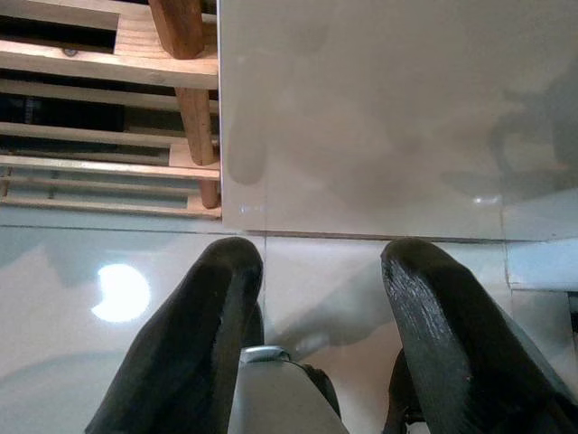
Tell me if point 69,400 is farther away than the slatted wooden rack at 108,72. yes
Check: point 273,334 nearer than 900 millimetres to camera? yes
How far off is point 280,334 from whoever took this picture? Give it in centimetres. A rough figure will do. 63 centimetres
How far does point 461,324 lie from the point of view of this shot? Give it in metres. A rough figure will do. 0.07 metres
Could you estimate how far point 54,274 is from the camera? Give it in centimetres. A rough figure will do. 59 centimetres
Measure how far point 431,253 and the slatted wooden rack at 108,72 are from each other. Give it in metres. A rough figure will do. 0.24 metres
